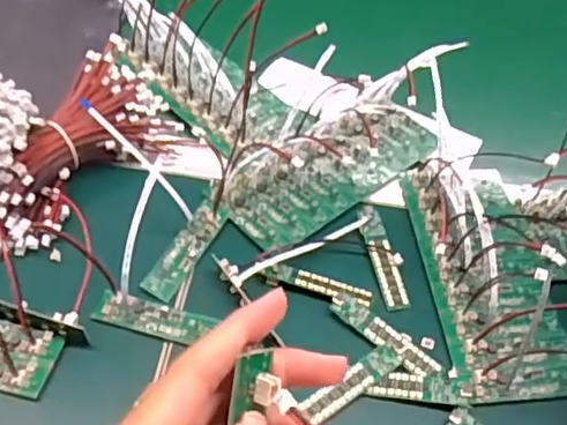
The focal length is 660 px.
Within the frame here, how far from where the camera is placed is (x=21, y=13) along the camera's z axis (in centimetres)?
63.8

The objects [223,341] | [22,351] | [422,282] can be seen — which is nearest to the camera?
[223,341]

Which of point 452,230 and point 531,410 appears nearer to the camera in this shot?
point 531,410

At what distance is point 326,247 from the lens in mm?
479

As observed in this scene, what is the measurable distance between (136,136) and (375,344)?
241 millimetres

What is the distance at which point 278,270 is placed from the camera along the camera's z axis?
458 mm

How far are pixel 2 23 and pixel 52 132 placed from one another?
8.04 inches

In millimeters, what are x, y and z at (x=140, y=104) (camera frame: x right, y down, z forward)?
(-110, -83, 512)

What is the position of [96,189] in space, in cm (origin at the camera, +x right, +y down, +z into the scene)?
(-14.2, -1.7, 50.4)

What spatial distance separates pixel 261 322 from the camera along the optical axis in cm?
21.7

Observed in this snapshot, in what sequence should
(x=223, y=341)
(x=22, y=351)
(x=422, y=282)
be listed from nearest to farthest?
(x=223, y=341)
(x=22, y=351)
(x=422, y=282)

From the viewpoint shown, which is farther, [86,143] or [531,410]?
[86,143]

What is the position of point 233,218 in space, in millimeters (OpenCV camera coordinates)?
(-37, 5, 490)

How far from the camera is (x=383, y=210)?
50.2 cm

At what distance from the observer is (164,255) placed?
1.509ft

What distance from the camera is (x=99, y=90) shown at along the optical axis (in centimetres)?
51.6

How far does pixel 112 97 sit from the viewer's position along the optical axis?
51.3cm

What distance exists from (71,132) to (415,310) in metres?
0.281

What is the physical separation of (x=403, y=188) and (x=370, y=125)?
73 mm

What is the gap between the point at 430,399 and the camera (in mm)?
407

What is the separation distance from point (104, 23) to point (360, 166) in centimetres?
29.1

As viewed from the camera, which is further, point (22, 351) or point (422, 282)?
point (422, 282)

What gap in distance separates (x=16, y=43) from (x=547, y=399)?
52.4 centimetres
